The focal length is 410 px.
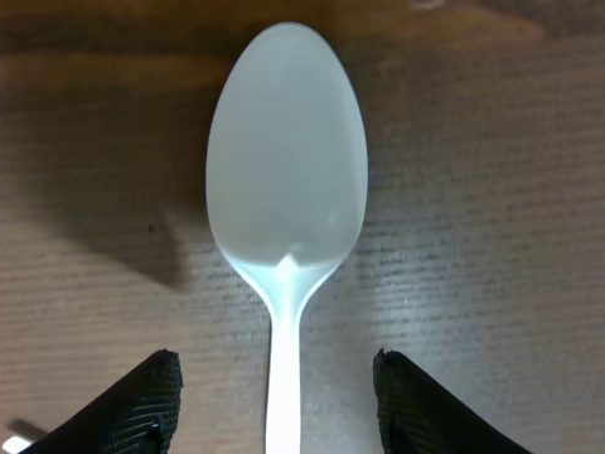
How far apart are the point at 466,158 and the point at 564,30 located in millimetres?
31

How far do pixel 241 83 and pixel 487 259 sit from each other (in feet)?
0.259

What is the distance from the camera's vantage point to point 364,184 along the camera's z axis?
96mm

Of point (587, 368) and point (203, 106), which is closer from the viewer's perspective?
point (203, 106)

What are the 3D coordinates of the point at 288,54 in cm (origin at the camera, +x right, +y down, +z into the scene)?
(-0.3, -3.5, 8.2)

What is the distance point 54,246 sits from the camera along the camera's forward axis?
3.98 inches

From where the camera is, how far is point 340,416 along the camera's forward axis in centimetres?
14.0

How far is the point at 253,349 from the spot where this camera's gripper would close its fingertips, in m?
0.029

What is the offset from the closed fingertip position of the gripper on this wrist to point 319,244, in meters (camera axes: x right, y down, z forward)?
(0.012, -0.030, 0.002)

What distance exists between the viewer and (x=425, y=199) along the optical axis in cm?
10.4

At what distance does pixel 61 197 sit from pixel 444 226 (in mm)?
96

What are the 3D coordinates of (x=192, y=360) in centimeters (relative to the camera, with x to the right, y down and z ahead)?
(-3.4, 4.1, 12.3)

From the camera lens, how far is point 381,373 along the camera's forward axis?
0.092 m

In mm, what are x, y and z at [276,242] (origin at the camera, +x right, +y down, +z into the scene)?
(-6, 4, 96)

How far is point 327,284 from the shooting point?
0.114 m

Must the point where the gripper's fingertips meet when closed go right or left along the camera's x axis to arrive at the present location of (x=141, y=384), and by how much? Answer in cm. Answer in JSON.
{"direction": "left", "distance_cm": 2.1}

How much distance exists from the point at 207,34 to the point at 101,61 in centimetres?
2.3

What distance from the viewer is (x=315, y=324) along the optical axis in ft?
0.394

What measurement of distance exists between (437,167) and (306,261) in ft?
0.126

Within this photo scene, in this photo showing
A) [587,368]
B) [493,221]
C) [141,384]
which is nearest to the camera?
[141,384]

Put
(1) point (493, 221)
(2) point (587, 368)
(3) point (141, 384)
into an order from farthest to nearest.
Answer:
(2) point (587, 368)
(1) point (493, 221)
(3) point (141, 384)

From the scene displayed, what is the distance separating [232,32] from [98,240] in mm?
61

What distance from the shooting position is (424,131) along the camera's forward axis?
96 mm

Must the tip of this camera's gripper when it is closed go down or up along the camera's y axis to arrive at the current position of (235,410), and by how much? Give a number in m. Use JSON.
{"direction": "down", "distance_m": 0.028}

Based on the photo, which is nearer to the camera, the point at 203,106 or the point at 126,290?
the point at 203,106

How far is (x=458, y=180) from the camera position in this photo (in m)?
0.102

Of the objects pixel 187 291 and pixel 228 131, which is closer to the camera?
pixel 228 131
